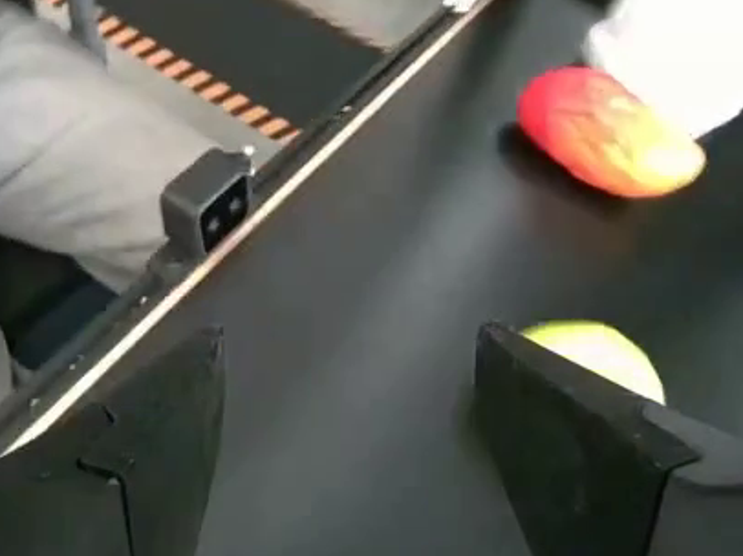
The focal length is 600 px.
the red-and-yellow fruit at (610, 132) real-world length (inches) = 4.5
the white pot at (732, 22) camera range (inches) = 14.3
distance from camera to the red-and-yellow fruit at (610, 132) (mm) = 369
